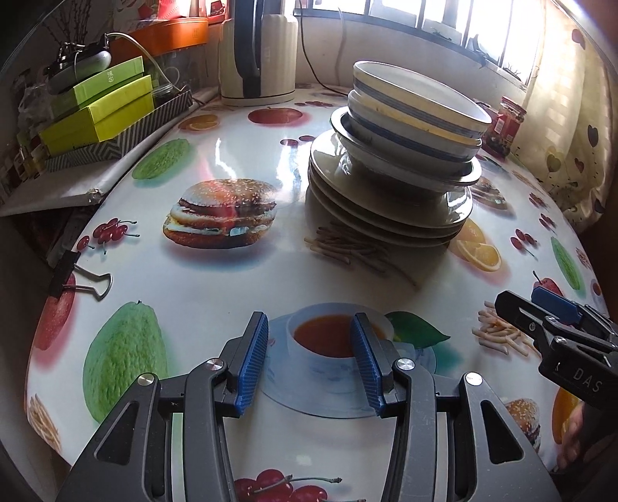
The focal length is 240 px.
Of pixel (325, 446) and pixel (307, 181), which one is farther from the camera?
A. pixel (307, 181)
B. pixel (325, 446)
A.

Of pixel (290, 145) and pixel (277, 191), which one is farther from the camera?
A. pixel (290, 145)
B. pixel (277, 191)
A.

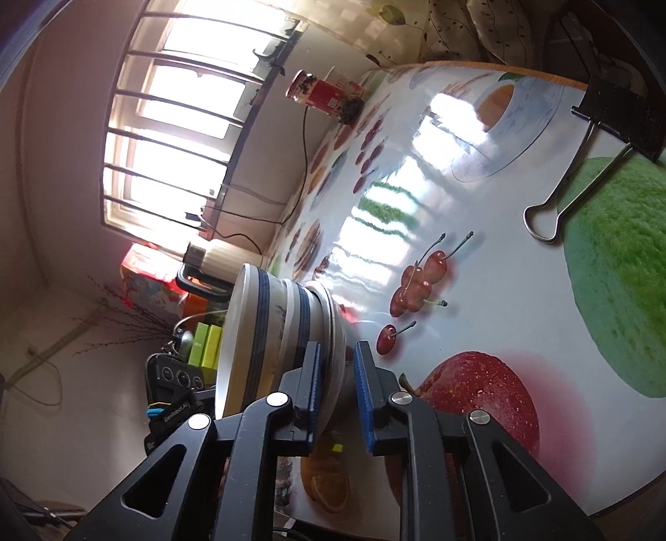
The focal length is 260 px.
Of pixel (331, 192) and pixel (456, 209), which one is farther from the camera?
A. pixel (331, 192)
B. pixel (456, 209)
A.

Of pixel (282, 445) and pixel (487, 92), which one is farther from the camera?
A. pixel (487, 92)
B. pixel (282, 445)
A.

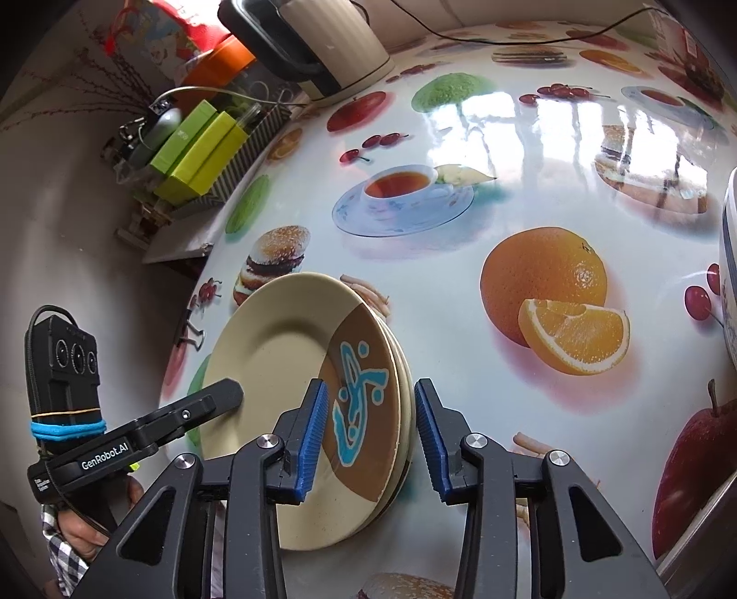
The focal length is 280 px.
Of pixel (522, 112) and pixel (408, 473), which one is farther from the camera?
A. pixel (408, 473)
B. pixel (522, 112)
B.

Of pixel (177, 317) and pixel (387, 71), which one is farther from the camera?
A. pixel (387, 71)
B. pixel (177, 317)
B.

